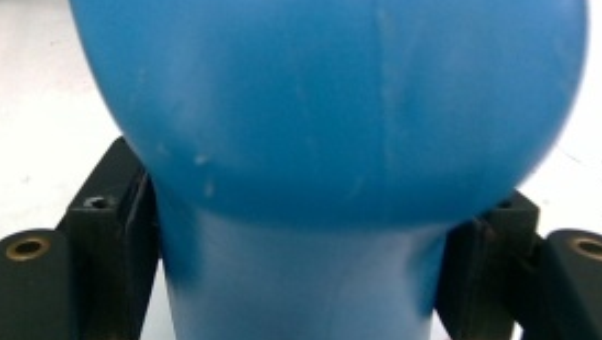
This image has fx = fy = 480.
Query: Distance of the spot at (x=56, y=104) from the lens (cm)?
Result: 27.4 cm
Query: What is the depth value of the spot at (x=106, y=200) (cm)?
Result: 7.2 cm
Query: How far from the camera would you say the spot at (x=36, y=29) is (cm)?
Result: 34.2 cm
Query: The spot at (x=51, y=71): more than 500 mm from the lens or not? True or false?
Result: false
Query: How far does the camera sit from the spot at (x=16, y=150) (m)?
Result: 0.243 m
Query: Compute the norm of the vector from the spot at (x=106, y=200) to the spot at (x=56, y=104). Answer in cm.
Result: 23.9 cm
